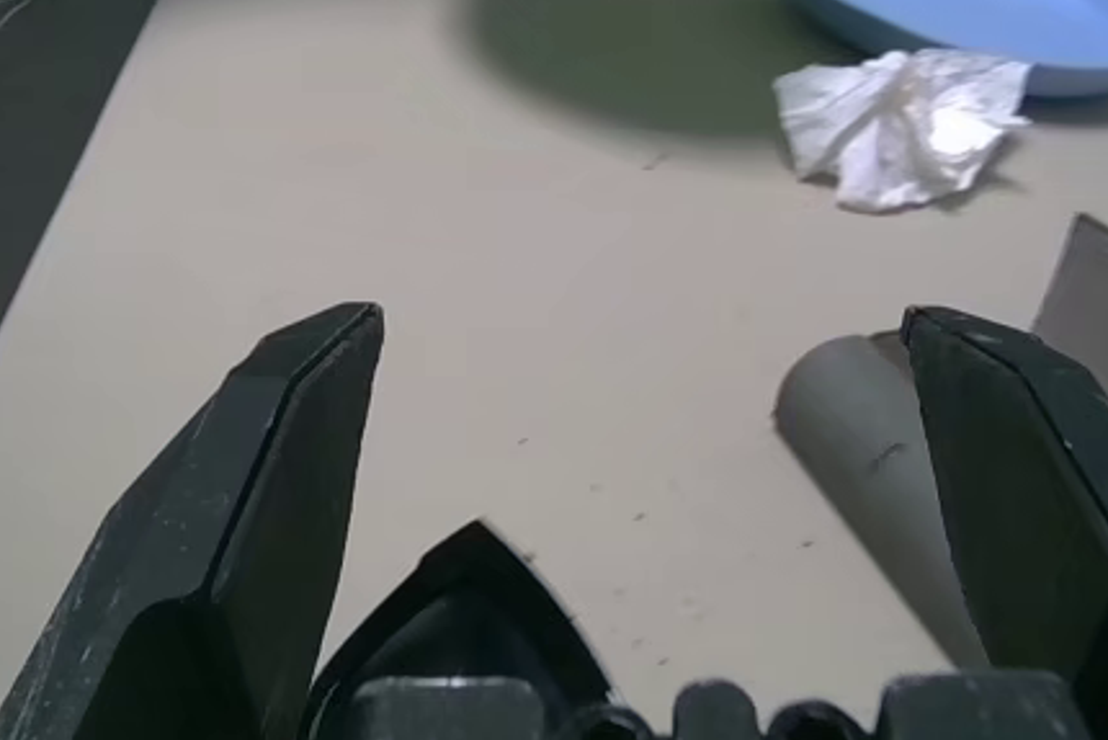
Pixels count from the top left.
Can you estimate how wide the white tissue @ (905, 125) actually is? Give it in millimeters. 54 mm.
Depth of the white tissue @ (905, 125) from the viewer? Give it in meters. 0.352 m.
